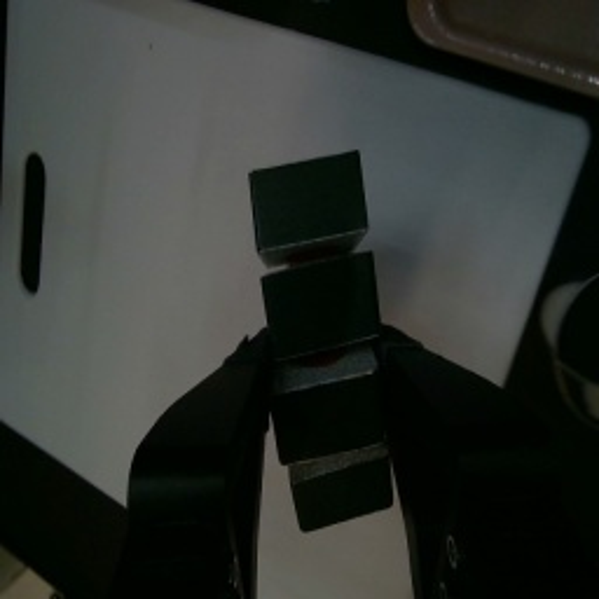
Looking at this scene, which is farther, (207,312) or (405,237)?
(207,312)

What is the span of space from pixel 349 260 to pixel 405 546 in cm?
16.9

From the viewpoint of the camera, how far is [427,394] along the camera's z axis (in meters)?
0.088

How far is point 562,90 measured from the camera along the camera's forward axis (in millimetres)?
173

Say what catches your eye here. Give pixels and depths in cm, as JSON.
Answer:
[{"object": "sushi", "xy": [312, 223], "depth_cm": 11.0}]

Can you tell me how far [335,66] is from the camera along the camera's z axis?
207 millimetres

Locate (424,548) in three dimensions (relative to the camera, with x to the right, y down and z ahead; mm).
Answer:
(33, 51, 99)

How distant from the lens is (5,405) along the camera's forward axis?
32.4 cm

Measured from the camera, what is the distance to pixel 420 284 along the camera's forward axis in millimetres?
205

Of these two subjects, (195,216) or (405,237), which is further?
(195,216)

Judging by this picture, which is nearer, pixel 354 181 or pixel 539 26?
pixel 354 181

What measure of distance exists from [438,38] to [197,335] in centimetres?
19.8

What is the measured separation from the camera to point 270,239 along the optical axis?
11.0 cm

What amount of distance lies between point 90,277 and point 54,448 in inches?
4.81

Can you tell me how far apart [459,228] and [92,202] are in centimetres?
25.5

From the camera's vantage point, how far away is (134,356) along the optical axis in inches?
10.76

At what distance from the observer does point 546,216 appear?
181 millimetres

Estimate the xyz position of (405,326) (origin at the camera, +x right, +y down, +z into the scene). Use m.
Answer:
(0.060, 0.011, 0.210)
